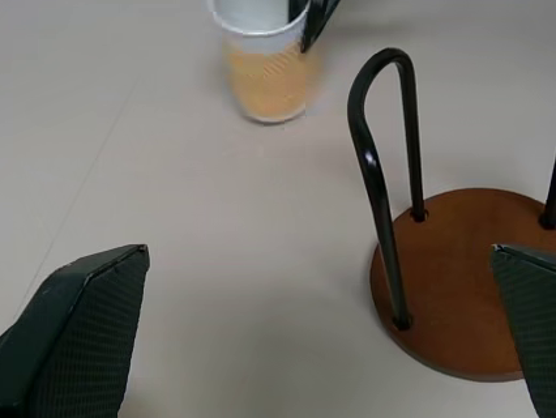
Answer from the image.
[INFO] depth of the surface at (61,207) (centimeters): 38.9
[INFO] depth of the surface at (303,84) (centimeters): 35.6
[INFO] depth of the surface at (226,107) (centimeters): 40.4
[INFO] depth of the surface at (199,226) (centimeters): 33.9
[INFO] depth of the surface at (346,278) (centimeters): 28.6
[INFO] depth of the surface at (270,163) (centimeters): 35.3
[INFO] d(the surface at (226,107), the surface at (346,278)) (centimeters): 18.4
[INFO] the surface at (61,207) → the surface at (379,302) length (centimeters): 25.4
